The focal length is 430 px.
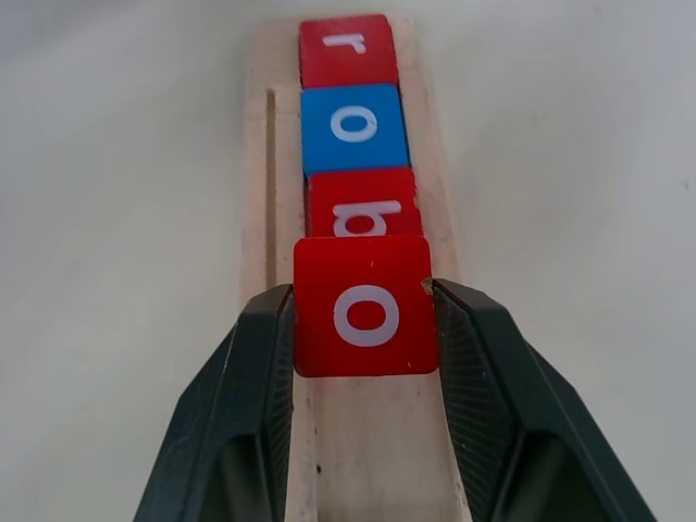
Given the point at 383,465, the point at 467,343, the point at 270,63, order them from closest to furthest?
the point at 467,343 → the point at 383,465 → the point at 270,63

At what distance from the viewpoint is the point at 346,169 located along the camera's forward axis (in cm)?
12.0

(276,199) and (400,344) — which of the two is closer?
(400,344)

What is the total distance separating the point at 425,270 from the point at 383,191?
0.096 ft

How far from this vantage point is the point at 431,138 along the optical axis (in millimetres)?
137

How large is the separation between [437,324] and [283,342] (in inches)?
1.40

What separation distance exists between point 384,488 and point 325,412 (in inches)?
0.87

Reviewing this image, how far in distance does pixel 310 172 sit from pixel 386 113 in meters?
0.029

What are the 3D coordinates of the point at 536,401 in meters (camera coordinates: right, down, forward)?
(0.027, 0.020, 0.060)

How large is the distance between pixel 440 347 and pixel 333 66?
3.70 inches

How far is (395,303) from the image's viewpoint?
0.096 m

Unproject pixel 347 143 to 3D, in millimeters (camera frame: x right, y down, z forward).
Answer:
(1, -34, 124)

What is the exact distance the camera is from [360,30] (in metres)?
0.140

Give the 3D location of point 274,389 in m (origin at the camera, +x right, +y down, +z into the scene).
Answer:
(-0.010, 0.019, 0.064)

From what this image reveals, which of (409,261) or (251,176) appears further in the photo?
(251,176)

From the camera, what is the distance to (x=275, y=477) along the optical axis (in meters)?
0.066

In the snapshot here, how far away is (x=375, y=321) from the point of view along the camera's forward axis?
95 millimetres

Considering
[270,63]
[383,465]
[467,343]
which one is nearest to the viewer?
[467,343]

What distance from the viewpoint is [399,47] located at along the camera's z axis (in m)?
0.148

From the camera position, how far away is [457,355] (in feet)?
0.262

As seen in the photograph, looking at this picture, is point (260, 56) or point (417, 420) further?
point (260, 56)

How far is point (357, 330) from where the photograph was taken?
95 mm

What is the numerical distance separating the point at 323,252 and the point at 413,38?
0.098m
